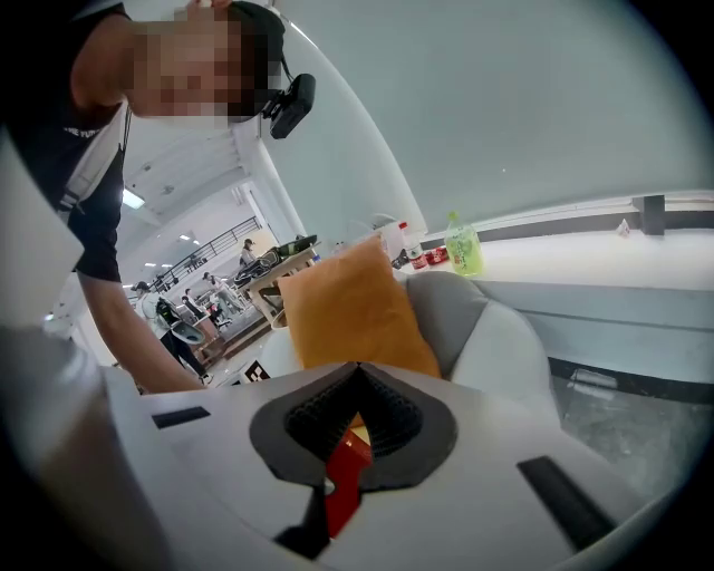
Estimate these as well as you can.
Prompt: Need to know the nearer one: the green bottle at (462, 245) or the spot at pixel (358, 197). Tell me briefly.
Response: The green bottle at (462, 245), it seems.

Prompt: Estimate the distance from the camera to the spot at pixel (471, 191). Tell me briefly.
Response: Close to 49 centimetres.

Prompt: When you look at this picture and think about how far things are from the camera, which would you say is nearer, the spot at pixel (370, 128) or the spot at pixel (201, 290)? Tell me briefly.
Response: It's the spot at pixel (370, 128).

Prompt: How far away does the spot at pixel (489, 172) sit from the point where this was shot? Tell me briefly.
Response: 41 centimetres, roughly.

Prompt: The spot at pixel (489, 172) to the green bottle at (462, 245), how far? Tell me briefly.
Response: Roughly 28 centimetres in a straight line.

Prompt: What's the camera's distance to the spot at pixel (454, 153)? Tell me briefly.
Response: The depth is 45 centimetres.

